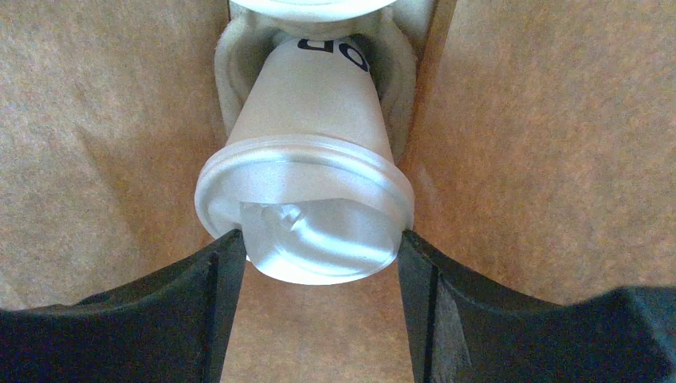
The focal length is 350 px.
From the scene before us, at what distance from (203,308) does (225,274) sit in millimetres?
19

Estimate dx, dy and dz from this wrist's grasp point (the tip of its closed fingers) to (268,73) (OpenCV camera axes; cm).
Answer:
(-2.6, -7.5, 1.5)

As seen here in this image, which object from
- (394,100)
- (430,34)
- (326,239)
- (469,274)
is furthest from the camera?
(394,100)

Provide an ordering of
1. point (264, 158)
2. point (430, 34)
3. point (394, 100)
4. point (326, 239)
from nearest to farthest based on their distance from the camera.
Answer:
point (264, 158) → point (326, 239) → point (430, 34) → point (394, 100)

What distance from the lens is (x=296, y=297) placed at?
187mm

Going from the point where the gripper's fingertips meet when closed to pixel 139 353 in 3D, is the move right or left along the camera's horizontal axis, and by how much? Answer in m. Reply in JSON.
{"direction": "left", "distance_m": 0.031}

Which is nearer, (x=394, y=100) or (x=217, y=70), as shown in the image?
(x=217, y=70)

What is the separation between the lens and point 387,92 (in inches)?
8.15

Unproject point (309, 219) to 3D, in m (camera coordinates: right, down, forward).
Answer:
(-0.011, 0.009, 0.133)

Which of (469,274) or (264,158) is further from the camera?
(264,158)

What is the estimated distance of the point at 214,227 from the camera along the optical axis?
140mm

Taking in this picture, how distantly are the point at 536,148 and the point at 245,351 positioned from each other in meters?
0.148

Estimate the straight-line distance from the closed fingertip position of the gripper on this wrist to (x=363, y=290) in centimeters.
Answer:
6.2

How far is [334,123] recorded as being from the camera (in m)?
0.129

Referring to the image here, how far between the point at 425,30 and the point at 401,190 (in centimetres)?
11.2

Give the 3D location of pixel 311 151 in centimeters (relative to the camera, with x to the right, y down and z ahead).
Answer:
(-0.9, -1.4, 11.2)

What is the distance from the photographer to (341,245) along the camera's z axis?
0.140 metres

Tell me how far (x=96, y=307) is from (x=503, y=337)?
0.236ft

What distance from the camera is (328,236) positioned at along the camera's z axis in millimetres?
137

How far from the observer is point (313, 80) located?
0.150 m

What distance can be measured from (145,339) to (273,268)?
8.2 centimetres

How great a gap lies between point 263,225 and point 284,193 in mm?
23

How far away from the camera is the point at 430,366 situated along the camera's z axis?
0.097 metres

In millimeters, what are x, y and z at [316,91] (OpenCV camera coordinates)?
(-9, -43, 144)

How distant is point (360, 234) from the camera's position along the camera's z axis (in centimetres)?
13.6

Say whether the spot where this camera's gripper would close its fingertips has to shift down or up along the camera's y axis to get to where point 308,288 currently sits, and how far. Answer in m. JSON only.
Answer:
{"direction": "down", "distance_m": 0.034}
